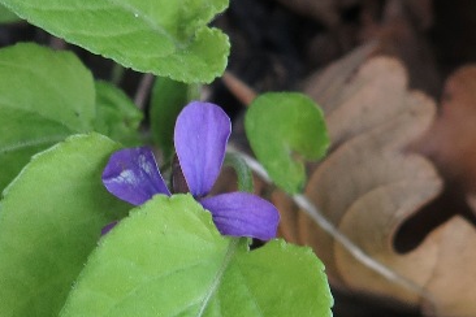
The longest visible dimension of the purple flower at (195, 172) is 2 cm.
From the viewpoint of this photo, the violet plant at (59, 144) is 18 cm away.
